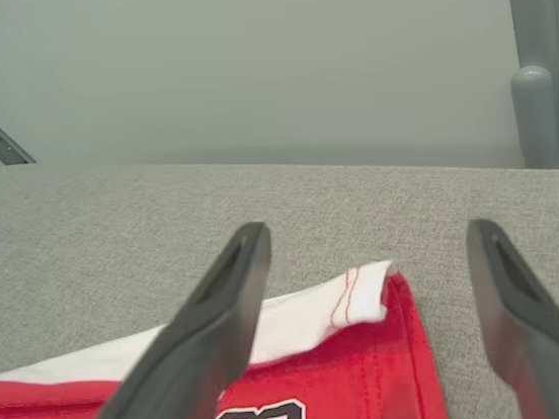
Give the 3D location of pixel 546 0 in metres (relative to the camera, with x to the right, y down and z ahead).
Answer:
(0.216, -0.170, 0.375)

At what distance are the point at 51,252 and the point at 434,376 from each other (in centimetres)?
22.6

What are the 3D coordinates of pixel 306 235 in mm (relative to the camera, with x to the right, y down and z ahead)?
(13, 12, 232)

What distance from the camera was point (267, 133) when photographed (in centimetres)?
66.1

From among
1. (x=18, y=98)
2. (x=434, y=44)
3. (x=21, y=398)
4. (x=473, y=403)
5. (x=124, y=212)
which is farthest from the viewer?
(x=18, y=98)

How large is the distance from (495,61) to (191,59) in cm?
35.3

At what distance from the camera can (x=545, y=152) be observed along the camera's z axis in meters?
0.474

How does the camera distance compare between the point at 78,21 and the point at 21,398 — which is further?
the point at 78,21

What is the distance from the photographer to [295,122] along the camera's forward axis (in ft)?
2.038

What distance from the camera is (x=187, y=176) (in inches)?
12.11

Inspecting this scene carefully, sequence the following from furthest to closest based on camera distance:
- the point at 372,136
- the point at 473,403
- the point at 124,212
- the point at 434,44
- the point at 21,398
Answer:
1. the point at 372,136
2. the point at 434,44
3. the point at 124,212
4. the point at 21,398
5. the point at 473,403

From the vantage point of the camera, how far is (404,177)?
0.790 feet

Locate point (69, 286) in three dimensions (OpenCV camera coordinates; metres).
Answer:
(-0.105, 0.039, 0.271)

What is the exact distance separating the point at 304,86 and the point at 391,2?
0.155m

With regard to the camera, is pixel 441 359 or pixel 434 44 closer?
pixel 441 359

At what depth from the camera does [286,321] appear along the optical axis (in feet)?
0.647

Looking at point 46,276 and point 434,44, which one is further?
point 434,44

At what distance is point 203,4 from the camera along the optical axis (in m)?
0.538

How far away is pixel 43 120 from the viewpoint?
2.949 feet

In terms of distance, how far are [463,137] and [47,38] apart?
1.847ft

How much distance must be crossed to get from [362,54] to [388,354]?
0.385 m

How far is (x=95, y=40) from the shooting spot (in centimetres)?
66.6

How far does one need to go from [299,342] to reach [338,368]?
18 millimetres
